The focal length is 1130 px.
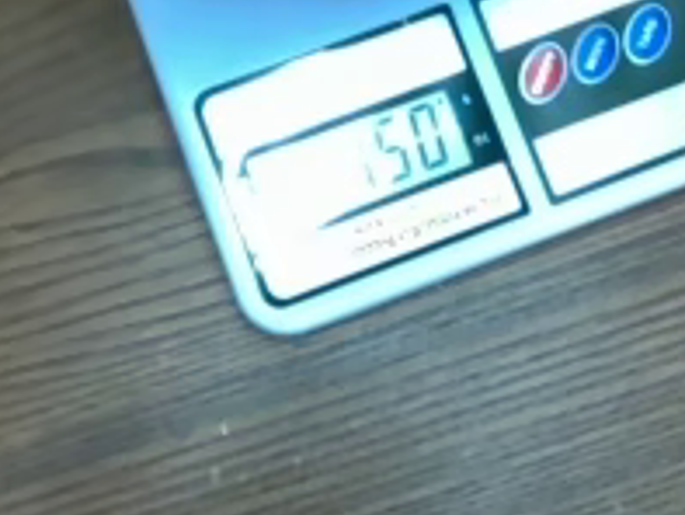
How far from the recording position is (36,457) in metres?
0.281

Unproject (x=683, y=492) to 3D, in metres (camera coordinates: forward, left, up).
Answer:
(0.281, -0.084, -0.057)

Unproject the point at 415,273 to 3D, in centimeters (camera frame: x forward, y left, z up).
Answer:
(27.5, -1.8, -0.4)

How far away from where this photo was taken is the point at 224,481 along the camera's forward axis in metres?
0.281

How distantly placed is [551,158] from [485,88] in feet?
0.078

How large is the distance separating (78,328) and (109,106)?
0.059 m

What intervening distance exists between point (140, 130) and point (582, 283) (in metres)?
0.121

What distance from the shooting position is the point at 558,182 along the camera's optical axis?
0.911 ft

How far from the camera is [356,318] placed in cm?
28.7

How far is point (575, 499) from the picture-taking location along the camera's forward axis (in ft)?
0.920

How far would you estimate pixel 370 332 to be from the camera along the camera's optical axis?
0.287 meters

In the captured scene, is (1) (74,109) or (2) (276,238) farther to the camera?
(1) (74,109)

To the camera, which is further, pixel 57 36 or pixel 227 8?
pixel 57 36

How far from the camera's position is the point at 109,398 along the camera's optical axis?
28.4 cm

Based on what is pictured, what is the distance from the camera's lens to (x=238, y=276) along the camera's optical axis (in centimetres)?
27.3

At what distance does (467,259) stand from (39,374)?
0.360 feet

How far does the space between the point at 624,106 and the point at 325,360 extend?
0.098 metres

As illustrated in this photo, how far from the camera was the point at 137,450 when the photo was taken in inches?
11.08

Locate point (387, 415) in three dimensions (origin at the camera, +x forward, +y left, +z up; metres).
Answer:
(0.283, -0.011, -0.039)

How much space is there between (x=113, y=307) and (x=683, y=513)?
0.492ft
